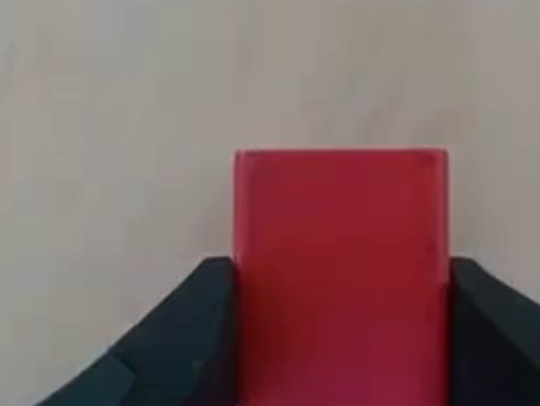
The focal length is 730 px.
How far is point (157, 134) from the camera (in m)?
0.14
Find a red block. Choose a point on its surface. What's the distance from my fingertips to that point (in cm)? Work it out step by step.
Where the fingertips would meet: at (333, 309), depth ≈ 10.9 cm
Red block: at (340, 324), depth ≈ 9.3 cm
Ahead = object depth - fingertip depth = 9.3 - 10.9 = -1.6 cm
Right of the fingertips ≈ -0.1 cm
Down from the fingertips ≈ -0.1 cm
Total distance = √(ahead² + right² + down²) = √((-1.6)² + (-0.1)² + (-0.1)²) = 1.6 cm
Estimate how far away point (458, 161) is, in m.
0.13
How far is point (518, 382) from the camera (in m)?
0.08
